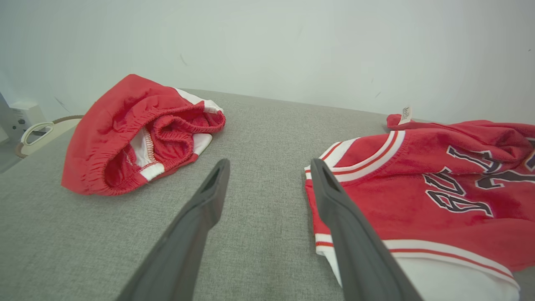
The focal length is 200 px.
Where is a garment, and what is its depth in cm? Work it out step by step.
Position in the image: (142, 135)
Endpoints: (78, 124), (191, 162)
Apparent size = sqrt((191 - 78)**2 + (162 - 124)**2) = 119 px
Physical size ~ 11.0 cm
Distance from the camera = focal length * physical size / apparent size = 200 * 11.0 / 119 = 18.5 cm
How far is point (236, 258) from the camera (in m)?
0.150
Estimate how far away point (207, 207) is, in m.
0.080
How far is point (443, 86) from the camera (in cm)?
54.2
